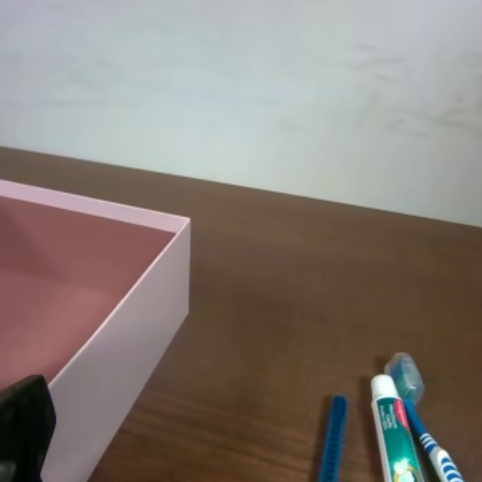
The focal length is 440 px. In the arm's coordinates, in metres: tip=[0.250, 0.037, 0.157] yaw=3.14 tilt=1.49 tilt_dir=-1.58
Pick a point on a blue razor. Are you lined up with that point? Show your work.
Blue razor: at (332, 435)
Where the gripper would land if it went straight down: below the picture
Offset right in the picture ≈ 0.064 m
Offset up in the picture ≈ 0.119 m
Picture right, in the arm's axes = (cos(yaw), sin(yaw)) = (cos(3.14), sin(3.14)) = (-1.000, 0.002)
Picture up, in the arm's axes = (-sin(yaw), cos(yaw)) = (-0.002, -1.000)
Move = offset right × picture right + offset up × picture up = 0.064 × (-1.000, 0.002) + 0.119 × (-0.002, -1.000) = (-0.064, -0.119) m
New position = tip + move = (0.250, 0.037) + (-0.064, -0.119) = (0.186, -0.082) m
Length of the move = √((-0.064)² + (-0.119)²) = 0.135 m
Lined up (within 0.02 m)? 0.135 ≥ 0.02, so no
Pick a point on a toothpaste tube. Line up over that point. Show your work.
Toothpaste tube: at (394, 435)
Where the gripper would land if it went straight down: below the picture
Offset right in the picture ≈ 0.098 m
Offset up in the picture ≈ 0.109 m
Picture right, in the arm's axes = (cos(yaw), sin(yaw)) = (cos(3.14), sin(3.14)) = (-1.000, 0.002)
Picture up, in the arm's axes = (-sin(yaw), cos(yaw)) = (-0.002, -1.000)
Move = offset right × picture right + offset up × picture up = 0.098 × (-1.000, 0.002) + 0.109 × (-0.002, -1.000) = (-0.098, -0.109) m
New position = tip + move = (0.250, 0.037) + (-0.098, -0.109) = (0.152, -0.072) m
Length of the move = √((-0.098)² + (-0.109)²) = 0.147 m
Already lined up (within 0.02 m)? 0.147 ≥ 0.02, so no
